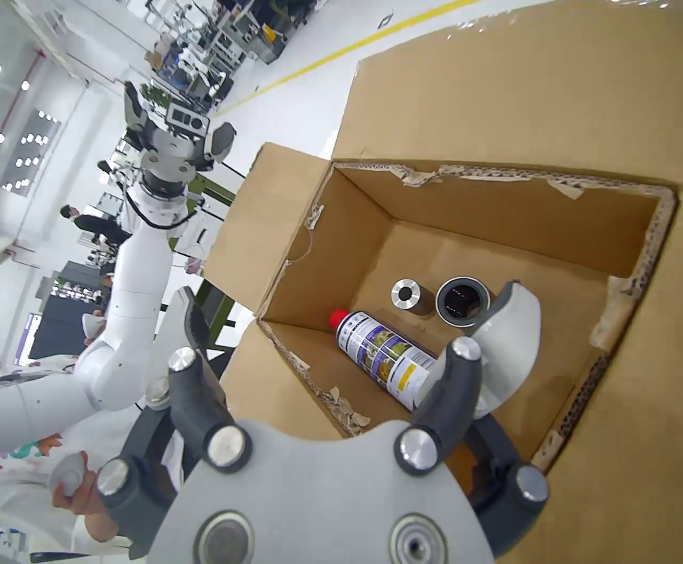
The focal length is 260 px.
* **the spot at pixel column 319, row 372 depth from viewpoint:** 0.267 metres
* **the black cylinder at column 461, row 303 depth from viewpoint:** 0.285 metres
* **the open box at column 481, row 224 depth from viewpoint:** 0.272 metres
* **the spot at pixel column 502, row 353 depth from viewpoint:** 0.076 metres
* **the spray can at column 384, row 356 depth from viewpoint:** 0.290 metres
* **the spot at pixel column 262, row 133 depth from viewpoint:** 2.854 metres
